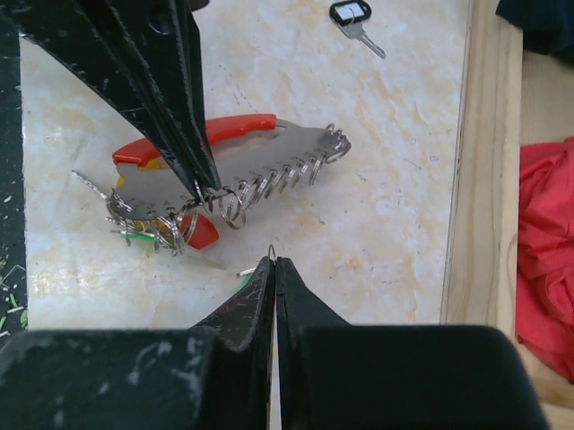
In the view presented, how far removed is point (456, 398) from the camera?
0.030m

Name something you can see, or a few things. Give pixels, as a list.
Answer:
- keyring (269, 152)

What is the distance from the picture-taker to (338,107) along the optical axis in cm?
29.2

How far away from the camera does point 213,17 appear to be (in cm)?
27.1

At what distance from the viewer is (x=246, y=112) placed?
26.2cm

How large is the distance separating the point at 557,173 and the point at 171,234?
28.9 centimetres

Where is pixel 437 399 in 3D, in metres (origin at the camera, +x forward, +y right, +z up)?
(0.030, 0.013, -0.016)

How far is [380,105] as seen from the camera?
0.309m

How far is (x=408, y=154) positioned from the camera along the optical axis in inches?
12.08

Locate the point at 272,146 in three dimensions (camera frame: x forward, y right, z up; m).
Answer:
(0.218, -0.009, 0.044)

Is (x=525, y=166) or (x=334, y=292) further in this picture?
(x=525, y=166)

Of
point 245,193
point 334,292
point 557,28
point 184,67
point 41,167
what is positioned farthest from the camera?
point 557,28

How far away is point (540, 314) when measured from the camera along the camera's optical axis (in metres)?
0.275

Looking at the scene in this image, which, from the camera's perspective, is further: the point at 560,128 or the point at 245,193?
the point at 560,128

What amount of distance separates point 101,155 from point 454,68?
0.335 m

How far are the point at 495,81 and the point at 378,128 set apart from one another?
0.375ft

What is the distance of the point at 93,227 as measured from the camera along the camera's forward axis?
0.210 meters

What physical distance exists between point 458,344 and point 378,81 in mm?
318
